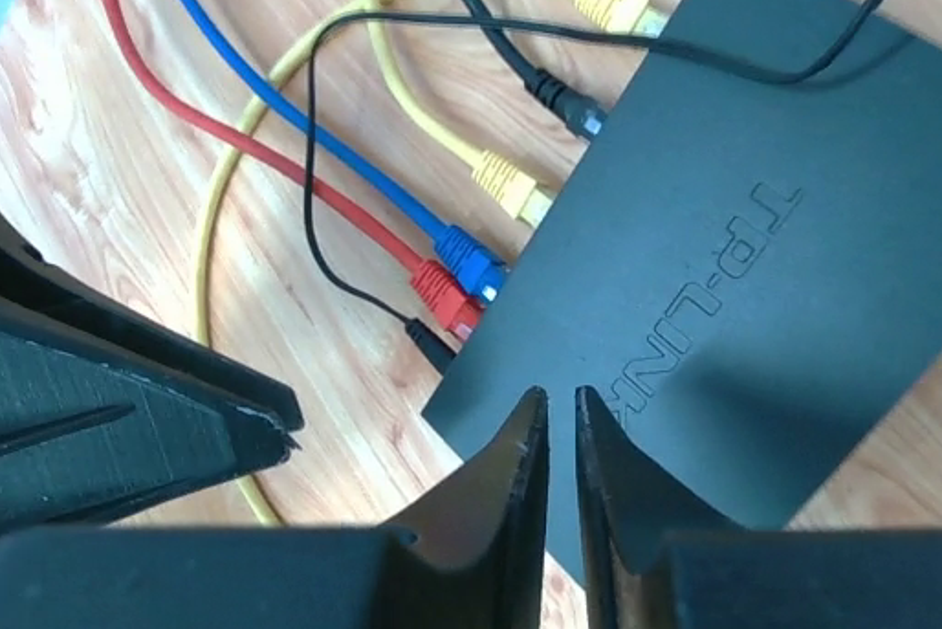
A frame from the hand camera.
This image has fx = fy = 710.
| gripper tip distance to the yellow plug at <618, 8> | 5 inches |
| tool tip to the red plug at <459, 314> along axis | 2 inches |
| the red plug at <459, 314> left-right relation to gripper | left |
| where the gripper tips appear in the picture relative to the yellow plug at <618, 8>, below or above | below |
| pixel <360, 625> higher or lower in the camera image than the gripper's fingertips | lower |
